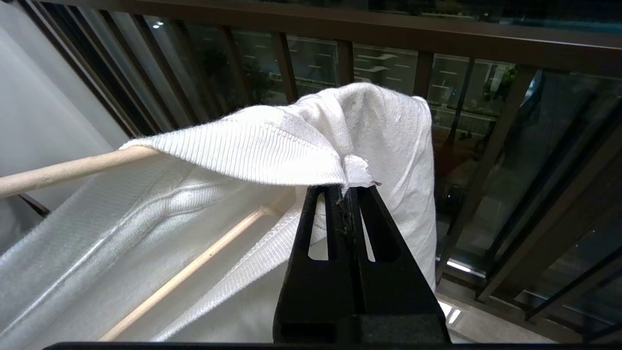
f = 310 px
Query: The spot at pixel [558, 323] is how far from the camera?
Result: 743 mm.
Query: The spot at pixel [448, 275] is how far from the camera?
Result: 869 mm.
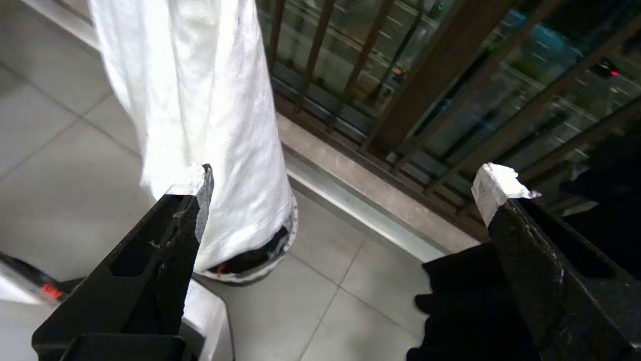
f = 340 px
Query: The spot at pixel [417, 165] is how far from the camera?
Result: 1041 mm.
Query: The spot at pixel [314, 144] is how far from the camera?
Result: 1130 mm.
